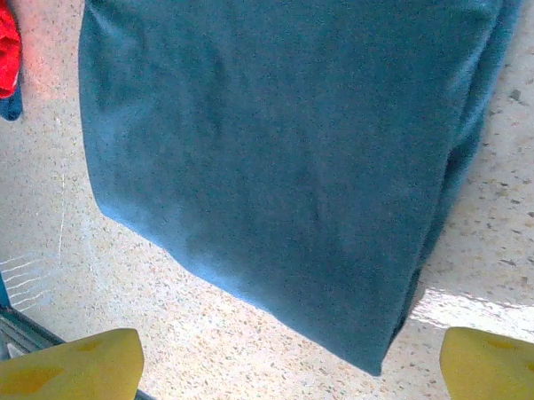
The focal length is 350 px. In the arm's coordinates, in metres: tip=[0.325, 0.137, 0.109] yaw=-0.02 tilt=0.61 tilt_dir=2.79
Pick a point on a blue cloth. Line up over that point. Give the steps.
Blue cloth: pixel (288, 144)
Spot straight below the gripper: (381, 257)
Error right in the picture ≈ -0.048 m
Error up in the picture ≈ 0.047 m
Picture right, in the arm's axes = (cos(yaw), sin(yaw)) = (cos(-0.02), sin(-0.02)) = (1.000, -0.020)
Picture up, in the arm's axes = (-sin(yaw), cos(yaw)) = (0.020, 1.000)
Move = error right × picture right + error up × picture up = -0.048 × (1.000, -0.020) + 0.047 × (0.020, 1.000) = (-0.047, 0.048) m
Goal = tip + move = (0.325, 0.137) + (-0.047, 0.048) = (0.278, 0.185) m
Length of the move = √((-0.047)² + 0.048²) = 0.067 m
Lined up before the move (within 0.02 m)? 0.067 ≥ 0.02, so no
